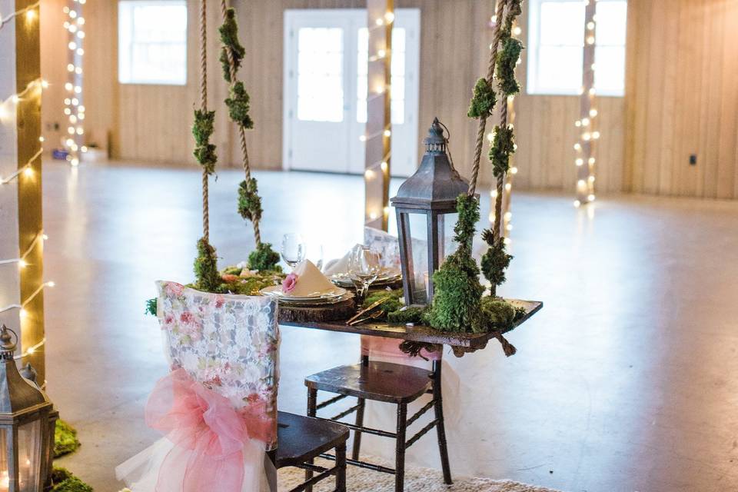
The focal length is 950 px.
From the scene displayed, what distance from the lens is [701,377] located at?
182 inches

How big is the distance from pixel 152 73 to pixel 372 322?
13.4m

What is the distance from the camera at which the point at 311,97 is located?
14203 millimetres

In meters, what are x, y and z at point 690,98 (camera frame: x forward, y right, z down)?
(11.88, 4.02, -1.84)

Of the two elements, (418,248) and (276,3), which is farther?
(276,3)

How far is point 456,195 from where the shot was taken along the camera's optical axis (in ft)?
8.89

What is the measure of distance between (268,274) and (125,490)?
85 centimetres

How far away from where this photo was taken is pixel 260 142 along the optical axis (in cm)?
1462

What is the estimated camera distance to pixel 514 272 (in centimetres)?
715

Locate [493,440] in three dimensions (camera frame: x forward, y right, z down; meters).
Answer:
(3.80, 0.50, 0.78)

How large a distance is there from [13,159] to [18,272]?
1.31 ft

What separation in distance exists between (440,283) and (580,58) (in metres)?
10.4

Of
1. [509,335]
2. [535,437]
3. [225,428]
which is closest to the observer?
[225,428]

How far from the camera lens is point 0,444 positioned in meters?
2.77

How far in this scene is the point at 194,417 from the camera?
7.96 ft

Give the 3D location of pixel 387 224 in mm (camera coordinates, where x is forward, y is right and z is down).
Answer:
(7066, 134, -157)

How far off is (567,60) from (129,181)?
235 inches

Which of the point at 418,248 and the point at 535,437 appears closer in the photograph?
the point at 418,248

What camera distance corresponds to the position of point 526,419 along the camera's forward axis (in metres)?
4.07

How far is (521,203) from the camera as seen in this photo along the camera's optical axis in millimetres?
11273

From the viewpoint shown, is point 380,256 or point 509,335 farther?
point 509,335

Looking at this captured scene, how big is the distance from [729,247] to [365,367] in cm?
597

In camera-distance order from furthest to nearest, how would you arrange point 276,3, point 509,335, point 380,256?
point 276,3, point 509,335, point 380,256
